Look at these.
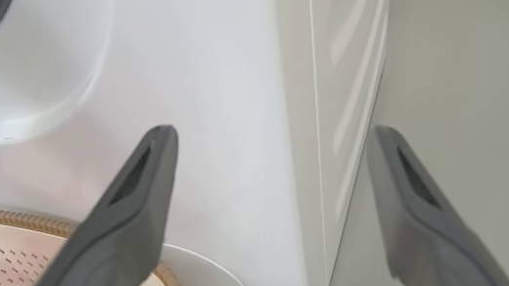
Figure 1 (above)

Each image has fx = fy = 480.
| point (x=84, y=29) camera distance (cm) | 28.1 |
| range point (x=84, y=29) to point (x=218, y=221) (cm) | 16.4 |
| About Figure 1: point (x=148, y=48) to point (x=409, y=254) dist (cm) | 19.7 |
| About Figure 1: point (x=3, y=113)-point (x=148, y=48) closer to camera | point (x=148, y=48) |
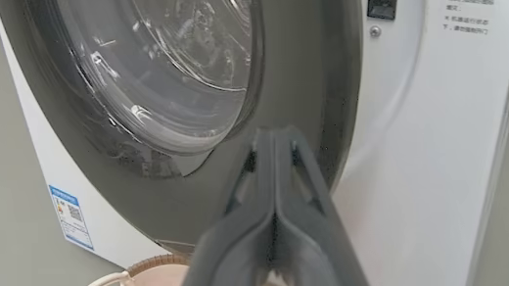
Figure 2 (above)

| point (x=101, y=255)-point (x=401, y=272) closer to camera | point (x=401, y=272) |
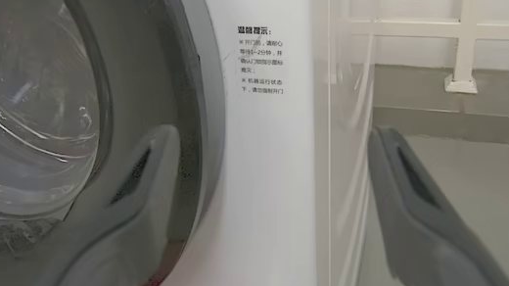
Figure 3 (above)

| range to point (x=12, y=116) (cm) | 49.5 |
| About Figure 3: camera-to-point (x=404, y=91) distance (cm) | 124.8 |
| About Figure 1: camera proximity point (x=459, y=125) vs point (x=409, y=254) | point (x=409, y=254) |
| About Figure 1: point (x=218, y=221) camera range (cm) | 35.8 |
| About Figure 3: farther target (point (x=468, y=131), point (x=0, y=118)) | point (x=468, y=131) |
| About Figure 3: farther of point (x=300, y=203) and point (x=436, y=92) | point (x=436, y=92) |
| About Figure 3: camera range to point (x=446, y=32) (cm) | 117.6 |
